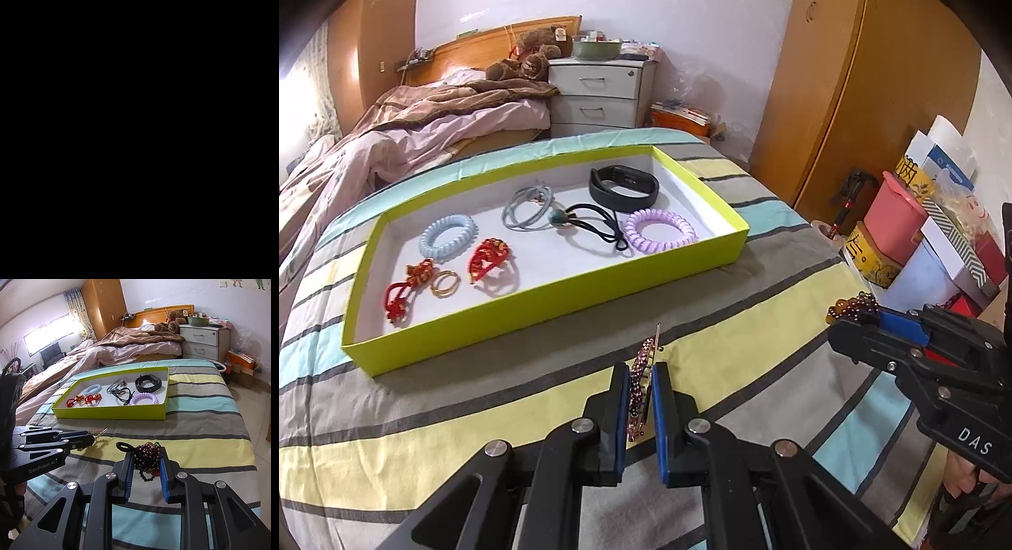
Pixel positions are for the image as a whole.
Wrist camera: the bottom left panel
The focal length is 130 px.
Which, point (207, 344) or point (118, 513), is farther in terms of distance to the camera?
point (207, 344)

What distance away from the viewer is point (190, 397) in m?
0.235

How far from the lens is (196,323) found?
819 millimetres

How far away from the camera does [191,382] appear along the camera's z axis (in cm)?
27.3

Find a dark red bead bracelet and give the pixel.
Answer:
(149, 456)

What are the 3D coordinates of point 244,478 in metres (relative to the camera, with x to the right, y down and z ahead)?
(0.132, 0.079, 0.099)

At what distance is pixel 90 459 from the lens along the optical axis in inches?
7.23

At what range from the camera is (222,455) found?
135mm

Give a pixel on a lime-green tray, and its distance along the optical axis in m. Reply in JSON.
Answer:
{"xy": [112, 412], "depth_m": 0.225}

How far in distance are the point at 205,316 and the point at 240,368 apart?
75.6 centimetres

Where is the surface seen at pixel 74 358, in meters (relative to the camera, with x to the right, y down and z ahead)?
(-0.709, -0.636, 1.255)

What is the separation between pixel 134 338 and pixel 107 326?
146.1cm

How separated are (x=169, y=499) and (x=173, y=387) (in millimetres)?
246

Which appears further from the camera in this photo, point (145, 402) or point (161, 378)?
point (161, 378)

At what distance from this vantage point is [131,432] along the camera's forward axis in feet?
0.679

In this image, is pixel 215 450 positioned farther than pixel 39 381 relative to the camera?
No

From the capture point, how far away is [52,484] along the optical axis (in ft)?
0.515

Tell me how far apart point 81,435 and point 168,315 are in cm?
155.1

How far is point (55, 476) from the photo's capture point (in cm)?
16.8
